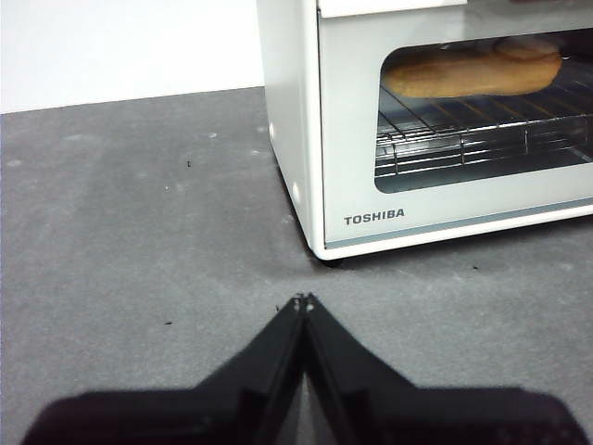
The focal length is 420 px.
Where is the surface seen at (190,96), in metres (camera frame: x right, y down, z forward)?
(-0.181, -0.202, 0.675)

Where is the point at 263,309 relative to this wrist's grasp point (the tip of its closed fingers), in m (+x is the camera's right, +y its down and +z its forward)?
(-0.028, 0.028, 0.160)

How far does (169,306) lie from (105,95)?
510mm

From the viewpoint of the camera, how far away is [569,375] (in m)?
0.23

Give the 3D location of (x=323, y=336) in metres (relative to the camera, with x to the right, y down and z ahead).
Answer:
(0.005, 0.027, 0.099)

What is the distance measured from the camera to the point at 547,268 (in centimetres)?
30.0

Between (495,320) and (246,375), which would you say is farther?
(495,320)

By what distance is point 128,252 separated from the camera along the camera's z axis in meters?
0.34

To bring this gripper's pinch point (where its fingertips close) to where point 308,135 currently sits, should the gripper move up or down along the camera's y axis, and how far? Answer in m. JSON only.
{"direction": "up", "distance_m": 0.080}

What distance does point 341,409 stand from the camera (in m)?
0.07

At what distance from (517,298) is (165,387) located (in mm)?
226

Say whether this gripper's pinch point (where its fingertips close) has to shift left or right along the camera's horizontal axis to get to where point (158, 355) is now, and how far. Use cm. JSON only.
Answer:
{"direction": "left", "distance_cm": 8.9}

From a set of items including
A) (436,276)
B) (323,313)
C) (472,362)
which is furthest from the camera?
(436,276)

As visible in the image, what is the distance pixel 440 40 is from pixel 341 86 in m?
0.06

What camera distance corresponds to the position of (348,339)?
0.10 meters

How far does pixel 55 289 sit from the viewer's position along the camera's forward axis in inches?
12.23

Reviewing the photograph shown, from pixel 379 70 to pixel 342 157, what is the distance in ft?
0.17

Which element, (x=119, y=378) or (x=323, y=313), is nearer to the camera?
(x=323, y=313)

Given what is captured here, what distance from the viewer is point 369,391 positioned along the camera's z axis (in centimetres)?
5.8

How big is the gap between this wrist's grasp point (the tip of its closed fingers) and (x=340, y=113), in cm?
14.4

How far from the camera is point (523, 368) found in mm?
235

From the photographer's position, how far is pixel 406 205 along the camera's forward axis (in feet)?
0.91

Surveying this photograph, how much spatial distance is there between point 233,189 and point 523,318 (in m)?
0.28

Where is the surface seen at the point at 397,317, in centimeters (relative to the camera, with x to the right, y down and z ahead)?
(6.1, 6.1, 27.1)

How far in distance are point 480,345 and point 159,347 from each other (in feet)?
0.64

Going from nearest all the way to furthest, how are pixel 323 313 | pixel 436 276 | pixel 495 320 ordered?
pixel 323 313, pixel 495 320, pixel 436 276

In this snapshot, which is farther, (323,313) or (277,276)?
(277,276)
